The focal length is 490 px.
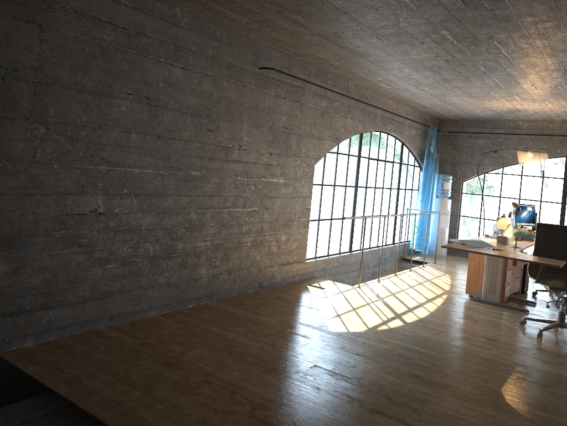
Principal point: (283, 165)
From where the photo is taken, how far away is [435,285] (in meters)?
6.26

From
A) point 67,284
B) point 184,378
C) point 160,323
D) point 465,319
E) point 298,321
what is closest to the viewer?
point 184,378

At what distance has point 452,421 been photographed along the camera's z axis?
271 centimetres

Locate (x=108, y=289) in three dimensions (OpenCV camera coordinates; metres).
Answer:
(-1.31, 0.93, 3.65)

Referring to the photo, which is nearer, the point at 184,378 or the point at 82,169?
the point at 184,378

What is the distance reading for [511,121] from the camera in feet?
28.4

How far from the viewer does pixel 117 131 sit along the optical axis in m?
3.61

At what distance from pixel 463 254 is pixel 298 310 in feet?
18.0

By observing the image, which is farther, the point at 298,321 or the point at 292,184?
the point at 292,184

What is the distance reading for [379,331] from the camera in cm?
416

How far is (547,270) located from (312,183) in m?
2.62

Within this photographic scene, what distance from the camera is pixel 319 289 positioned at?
5438mm

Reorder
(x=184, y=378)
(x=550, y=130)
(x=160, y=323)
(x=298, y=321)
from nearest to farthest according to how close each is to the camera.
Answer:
(x=184, y=378)
(x=160, y=323)
(x=298, y=321)
(x=550, y=130)

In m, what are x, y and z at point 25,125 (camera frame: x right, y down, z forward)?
(-1.62, -0.25, 3.06)

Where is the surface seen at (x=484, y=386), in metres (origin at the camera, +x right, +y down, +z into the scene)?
(1.33, 1.46, 3.23)

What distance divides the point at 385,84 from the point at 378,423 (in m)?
4.55

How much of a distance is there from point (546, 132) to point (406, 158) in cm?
2053

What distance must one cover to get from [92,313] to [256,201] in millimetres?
1967

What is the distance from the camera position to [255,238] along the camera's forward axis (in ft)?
16.5

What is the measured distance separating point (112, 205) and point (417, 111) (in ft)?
20.1

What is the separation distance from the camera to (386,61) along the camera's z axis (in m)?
5.09

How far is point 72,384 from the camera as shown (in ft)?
8.91

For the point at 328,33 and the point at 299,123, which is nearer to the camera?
the point at 328,33
